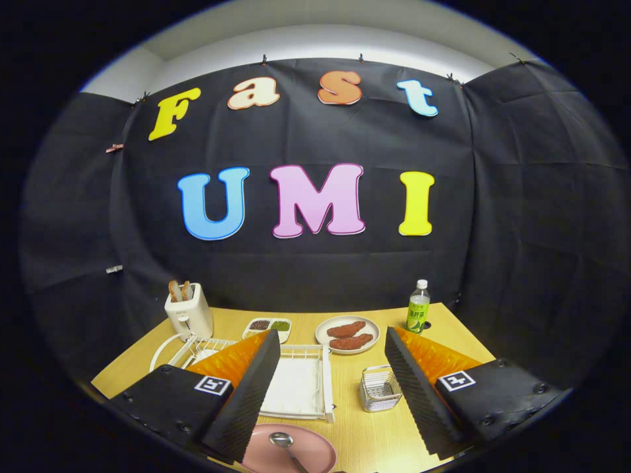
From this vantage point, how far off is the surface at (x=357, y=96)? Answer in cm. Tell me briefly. The camera sees the surface at (x=357, y=96) at a depth of 73.2 cm.
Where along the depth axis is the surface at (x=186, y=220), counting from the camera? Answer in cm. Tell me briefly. The estimated depth of the surface at (x=186, y=220) from the camera is 78.6 cm.
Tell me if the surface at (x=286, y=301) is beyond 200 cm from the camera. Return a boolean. false
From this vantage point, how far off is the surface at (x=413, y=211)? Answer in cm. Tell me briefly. The surface at (x=413, y=211) appears at a camera distance of 80.9 cm.
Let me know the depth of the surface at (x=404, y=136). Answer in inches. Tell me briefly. The distance from the camera to the surface at (x=404, y=136) is 30.0 in.
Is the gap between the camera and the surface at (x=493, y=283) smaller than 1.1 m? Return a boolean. true
